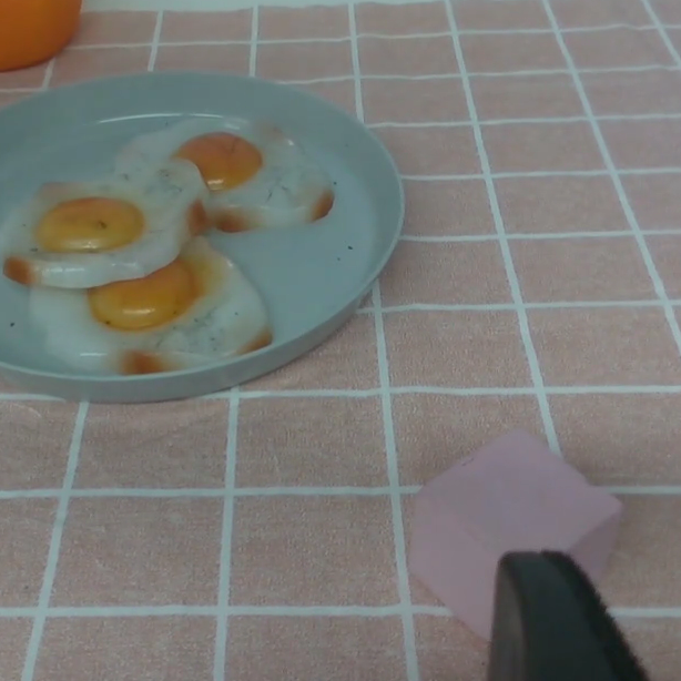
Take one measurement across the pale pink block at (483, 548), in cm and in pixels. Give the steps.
Physical size ≈ 4.8 cm
Endpoints: (425, 586), (587, 481)
Size in the image = sqrt((587 - 425)^2 + (586 - 481)^2) = 193 px
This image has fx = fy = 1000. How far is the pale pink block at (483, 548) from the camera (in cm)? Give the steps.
Distance from the camera = focal length * physical size / size in the image = 1000 * 4.8 / 193 = 24.9 cm
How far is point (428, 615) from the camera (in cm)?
25.7
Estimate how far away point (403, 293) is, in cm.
34.8
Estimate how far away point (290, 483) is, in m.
0.291
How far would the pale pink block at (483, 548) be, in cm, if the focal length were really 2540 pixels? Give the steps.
Distance from the camera = focal length * physical size / size in the image = 2540 * 4.8 / 193 = 63.2 cm
